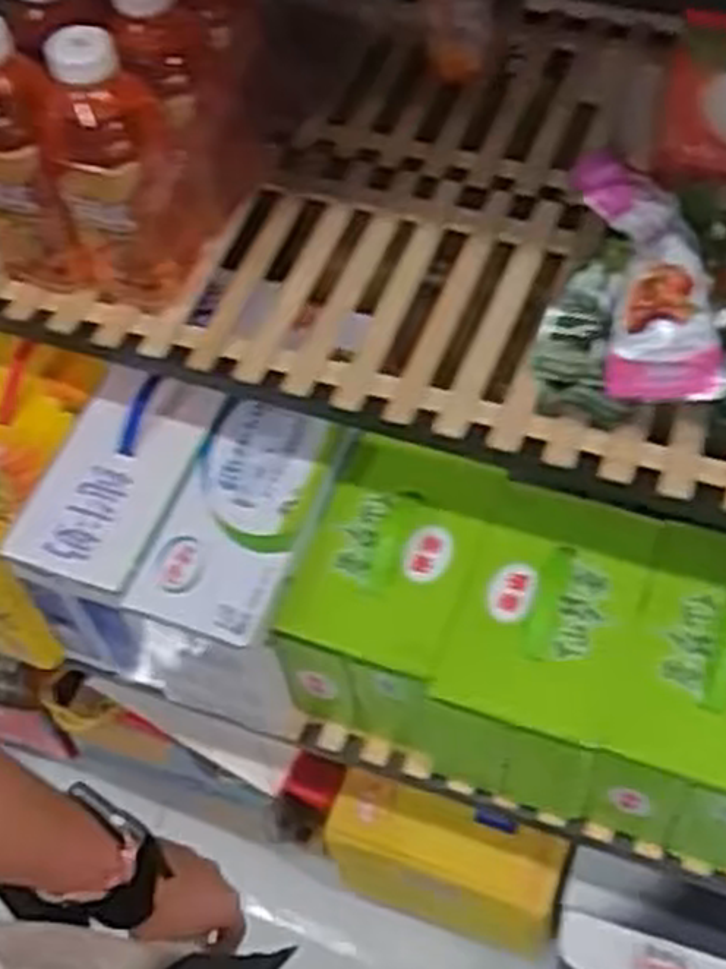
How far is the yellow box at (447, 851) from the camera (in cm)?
125.4
